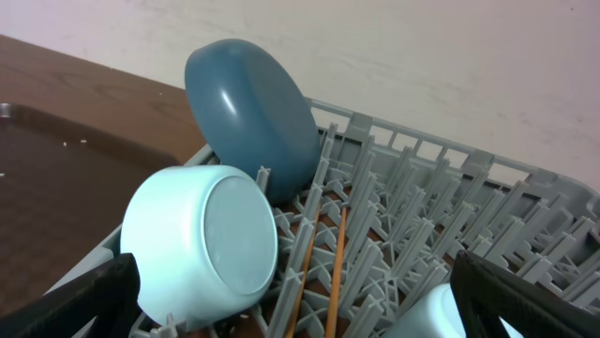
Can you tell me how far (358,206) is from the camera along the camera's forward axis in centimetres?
34.4

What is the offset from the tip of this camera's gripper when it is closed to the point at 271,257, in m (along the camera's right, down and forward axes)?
(-0.019, 0.033, 0.134)

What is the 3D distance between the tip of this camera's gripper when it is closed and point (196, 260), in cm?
9.7

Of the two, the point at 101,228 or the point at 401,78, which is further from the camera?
the point at 401,78

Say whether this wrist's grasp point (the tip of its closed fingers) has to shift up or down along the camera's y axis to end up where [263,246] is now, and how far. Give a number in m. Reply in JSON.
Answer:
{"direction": "down", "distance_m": 0.023}

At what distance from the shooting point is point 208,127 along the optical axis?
27.6 centimetres

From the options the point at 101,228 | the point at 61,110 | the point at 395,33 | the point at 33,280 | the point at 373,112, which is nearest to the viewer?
the point at 33,280

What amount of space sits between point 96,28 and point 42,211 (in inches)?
19.00

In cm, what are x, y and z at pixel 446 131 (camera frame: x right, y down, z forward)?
(28.6, -6.8, 57.9)

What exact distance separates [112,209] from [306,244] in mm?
203

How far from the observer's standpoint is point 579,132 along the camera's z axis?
21.18 inches

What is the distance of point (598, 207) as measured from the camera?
0.407 metres

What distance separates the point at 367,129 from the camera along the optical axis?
0.463 meters

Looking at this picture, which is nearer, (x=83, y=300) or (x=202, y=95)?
(x=83, y=300)

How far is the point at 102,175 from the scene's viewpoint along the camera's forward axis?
0.353 meters

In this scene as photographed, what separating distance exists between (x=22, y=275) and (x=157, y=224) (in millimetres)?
155

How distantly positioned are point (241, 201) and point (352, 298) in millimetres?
135

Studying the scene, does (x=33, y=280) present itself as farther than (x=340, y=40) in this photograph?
No

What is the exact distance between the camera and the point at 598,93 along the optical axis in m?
0.507

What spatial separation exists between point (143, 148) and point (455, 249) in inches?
16.69

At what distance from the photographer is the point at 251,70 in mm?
315

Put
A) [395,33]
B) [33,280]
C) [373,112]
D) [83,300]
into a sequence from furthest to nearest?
[373,112] > [395,33] > [33,280] > [83,300]

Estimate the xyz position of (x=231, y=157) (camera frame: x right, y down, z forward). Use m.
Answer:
(-0.061, -0.009, 0.282)

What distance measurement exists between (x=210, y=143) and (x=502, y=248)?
1.077ft

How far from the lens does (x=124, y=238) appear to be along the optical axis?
175mm

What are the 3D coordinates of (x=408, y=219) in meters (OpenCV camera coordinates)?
(0.123, 0.057, 0.338)

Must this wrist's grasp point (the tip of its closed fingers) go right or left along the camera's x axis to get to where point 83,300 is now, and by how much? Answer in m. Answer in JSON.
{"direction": "left", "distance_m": 0.048}
